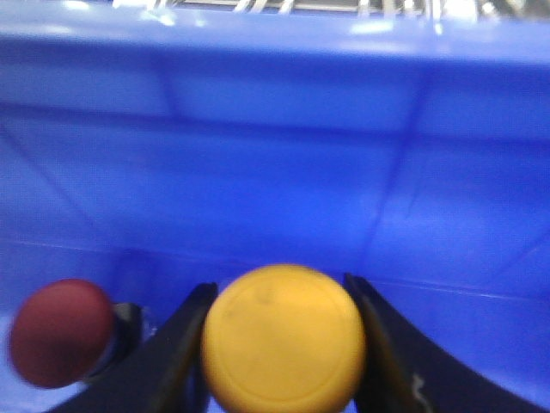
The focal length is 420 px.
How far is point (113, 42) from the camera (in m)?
0.12
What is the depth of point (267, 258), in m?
0.23
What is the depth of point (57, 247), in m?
0.26
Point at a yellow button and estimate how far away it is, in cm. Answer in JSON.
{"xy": [284, 338], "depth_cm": 9.1}
